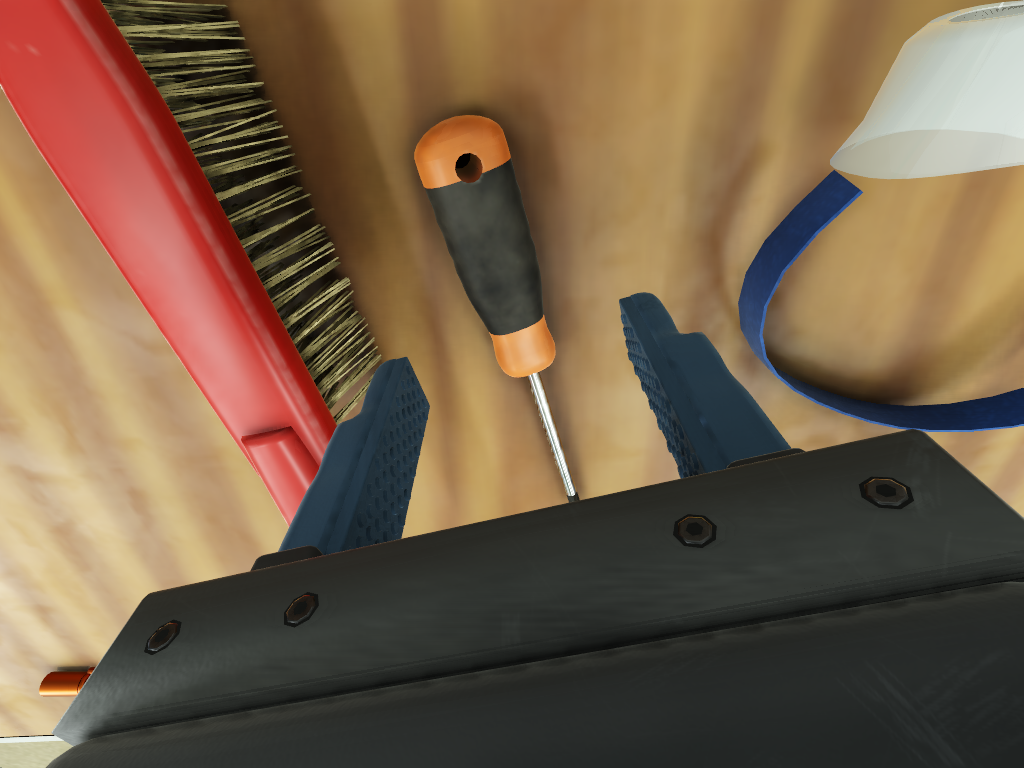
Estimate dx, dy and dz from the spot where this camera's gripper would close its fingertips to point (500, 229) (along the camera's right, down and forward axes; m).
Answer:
(-0.006, -0.045, 0.021)

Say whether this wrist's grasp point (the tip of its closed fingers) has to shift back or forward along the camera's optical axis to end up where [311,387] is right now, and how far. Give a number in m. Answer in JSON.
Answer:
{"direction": "forward", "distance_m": 0.028}

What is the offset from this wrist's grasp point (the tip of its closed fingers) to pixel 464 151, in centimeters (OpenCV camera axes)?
(-1.7, -6.6, 0.6)

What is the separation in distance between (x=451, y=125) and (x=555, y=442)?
0.148 m

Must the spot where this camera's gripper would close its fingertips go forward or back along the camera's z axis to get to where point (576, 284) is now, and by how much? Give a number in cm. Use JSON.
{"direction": "forward", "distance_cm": 6.3}

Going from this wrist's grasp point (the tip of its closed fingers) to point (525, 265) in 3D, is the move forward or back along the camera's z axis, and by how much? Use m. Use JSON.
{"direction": "forward", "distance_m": 0.031}

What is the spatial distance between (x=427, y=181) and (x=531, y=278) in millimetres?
50

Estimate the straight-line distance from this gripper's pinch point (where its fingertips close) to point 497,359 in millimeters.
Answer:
63

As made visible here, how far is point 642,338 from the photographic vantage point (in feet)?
0.396

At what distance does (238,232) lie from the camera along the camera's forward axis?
18.1 centimetres

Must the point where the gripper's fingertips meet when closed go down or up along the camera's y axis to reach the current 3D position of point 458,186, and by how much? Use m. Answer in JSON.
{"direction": "up", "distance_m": 0.056}

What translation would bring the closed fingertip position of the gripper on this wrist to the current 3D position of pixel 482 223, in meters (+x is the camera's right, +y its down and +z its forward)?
(-0.012, -0.047, 0.019)

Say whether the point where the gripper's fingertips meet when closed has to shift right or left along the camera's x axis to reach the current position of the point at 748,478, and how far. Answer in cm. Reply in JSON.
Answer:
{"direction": "right", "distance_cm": 2.7}

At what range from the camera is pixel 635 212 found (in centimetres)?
19.9

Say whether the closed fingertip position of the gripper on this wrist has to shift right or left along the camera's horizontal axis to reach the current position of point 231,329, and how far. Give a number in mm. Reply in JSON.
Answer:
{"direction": "left", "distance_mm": 91}

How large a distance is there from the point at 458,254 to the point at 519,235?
0.91 inches

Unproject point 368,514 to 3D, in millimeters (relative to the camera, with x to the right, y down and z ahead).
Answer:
(-30, 27, 103)

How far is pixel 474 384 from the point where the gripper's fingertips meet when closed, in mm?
92

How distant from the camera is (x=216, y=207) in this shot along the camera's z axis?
0.148 metres

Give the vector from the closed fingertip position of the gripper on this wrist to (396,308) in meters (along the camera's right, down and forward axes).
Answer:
(-0.053, -0.025, 0.068)
